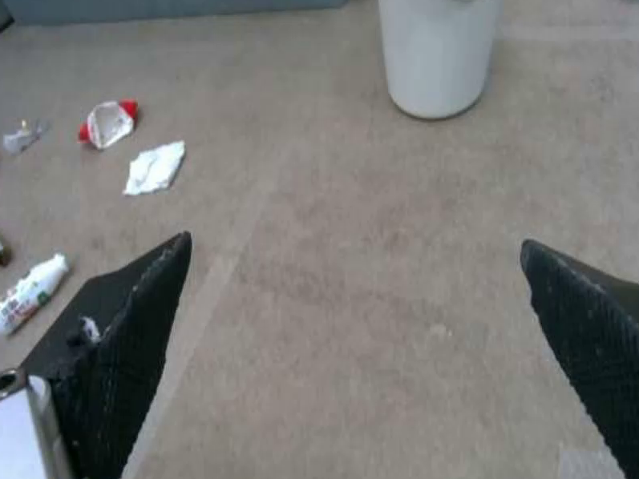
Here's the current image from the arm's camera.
Operator: In this picture, how far from the camera is the white tissue near 157,167?
Robot: 85.0 cm
Operator: What distance is the red-white wrapper near 109,122 from the camera at?
Robot: 94.4 cm
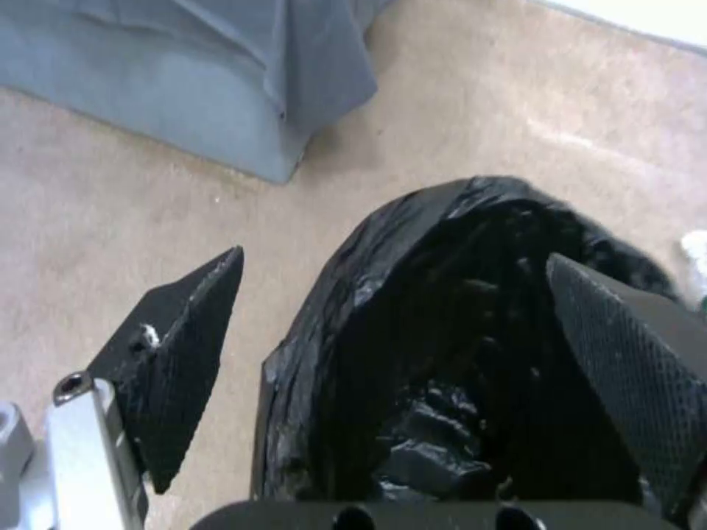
Operator: In this picture, how far from the camera is point 224,138?
Robot: 56.2 cm
Operator: What distance is the black bag near 441,309 from the camera at?
Robot: 31.9 cm
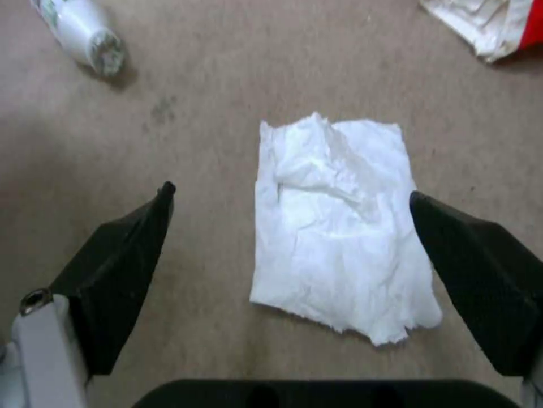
Operator: In this picture, how far from the camera is the white tissue near 340,226?
Robot: 17.9 cm
Operator: What distance is point 509,89 from the camera at?
Robot: 20.8 cm
